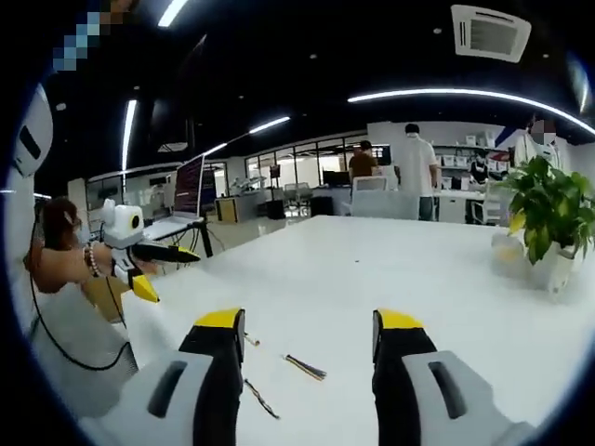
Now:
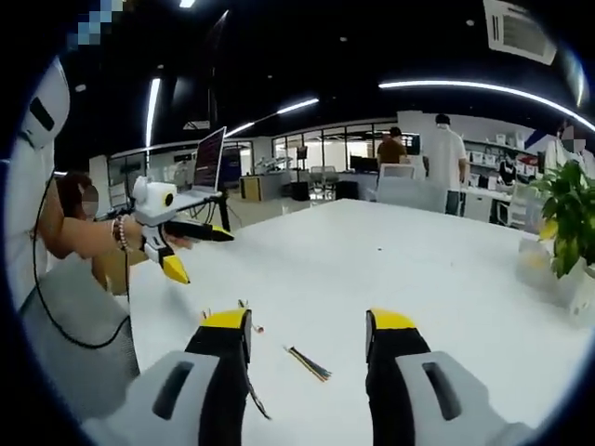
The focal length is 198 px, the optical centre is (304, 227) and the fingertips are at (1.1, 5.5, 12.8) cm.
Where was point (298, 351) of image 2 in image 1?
[294, 357]
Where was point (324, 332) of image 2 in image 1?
[315, 339]
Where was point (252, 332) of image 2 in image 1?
[248, 343]
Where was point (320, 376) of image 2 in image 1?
[317, 376]
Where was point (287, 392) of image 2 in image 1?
[290, 394]
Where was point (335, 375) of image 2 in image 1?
[330, 375]
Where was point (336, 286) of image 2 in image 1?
[320, 298]
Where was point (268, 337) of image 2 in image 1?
[265, 349]
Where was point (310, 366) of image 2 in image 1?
[306, 369]
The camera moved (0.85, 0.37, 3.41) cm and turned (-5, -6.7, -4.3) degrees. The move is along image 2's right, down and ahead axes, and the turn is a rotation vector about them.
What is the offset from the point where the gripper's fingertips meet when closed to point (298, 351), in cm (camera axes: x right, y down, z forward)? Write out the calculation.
In image 1: (294, 357)
Lens distortion: too large to triangulate
Depth by eye ≈ 22.7 cm
Right of the camera ≈ -0.8 cm
Down from the camera ≈ 16.6 cm
From the fingertips = (right, down, depth) − fingertips = (-0.8, 16.6, 22.7) − (1.1, 5.5, 12.8) = (-1.9, 11.1, 9.9) cm
Between the fingers? no
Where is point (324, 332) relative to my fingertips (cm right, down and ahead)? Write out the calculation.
In image 1: (315, 339)
Lens distortion: too large to triangulate
Depth by eye ≈ 25.9 cm
Right of the camera ≈ 3.0 cm
Down from the camera ≈ 15.4 cm
From the fingertips = (right, down, depth) − fingertips = (3.0, 15.4, 25.9) − (1.1, 5.5, 12.8) = (1.9, 9.9, 13.1) cm
Between the fingers? no
